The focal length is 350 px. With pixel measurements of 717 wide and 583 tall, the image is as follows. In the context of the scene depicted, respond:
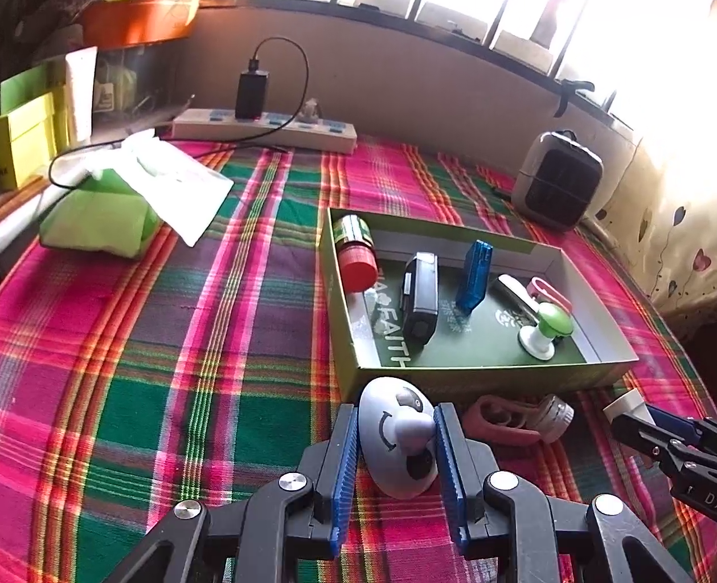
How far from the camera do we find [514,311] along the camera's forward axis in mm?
275

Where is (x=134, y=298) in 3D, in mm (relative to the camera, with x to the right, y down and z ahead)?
(-148, 1, 197)

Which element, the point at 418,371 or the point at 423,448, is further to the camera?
the point at 418,371

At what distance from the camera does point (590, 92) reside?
511mm

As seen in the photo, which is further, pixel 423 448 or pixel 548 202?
pixel 548 202

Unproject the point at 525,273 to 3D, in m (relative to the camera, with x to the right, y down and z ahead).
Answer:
(0.167, -0.020, 0.325)

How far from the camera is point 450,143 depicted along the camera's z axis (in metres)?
0.596

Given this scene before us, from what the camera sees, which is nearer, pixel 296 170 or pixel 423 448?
pixel 423 448

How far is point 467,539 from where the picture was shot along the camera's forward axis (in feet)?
0.190

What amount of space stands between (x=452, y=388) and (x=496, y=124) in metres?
0.571

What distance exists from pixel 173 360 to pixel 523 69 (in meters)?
0.677

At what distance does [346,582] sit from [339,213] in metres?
0.235

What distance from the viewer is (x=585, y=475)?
0.169 meters

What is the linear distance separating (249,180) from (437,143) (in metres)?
0.395

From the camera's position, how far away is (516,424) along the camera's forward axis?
0.585 ft

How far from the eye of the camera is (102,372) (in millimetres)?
154

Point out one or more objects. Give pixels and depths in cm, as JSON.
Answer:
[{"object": "plaid cloth", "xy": [166, 347], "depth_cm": 17.8}, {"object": "red-capped bottle", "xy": [357, 257], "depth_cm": 22.6}, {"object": "green box", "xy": [484, 378], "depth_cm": 17.6}]

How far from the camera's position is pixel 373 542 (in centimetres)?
12.6
